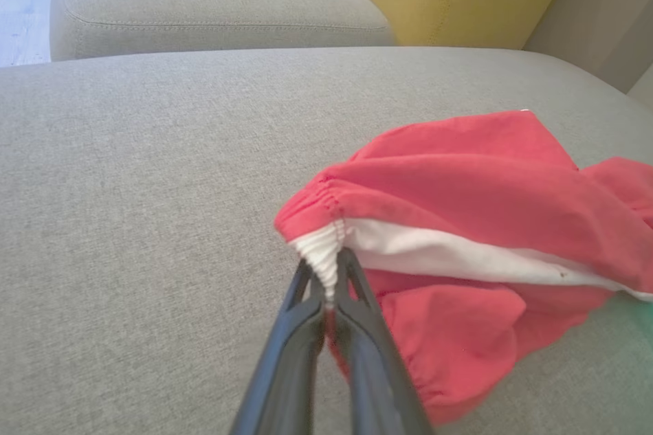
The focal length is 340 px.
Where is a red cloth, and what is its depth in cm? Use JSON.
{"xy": [479, 199], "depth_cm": 12.7}
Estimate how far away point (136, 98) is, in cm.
25.6
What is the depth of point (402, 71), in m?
0.379
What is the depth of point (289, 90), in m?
0.302
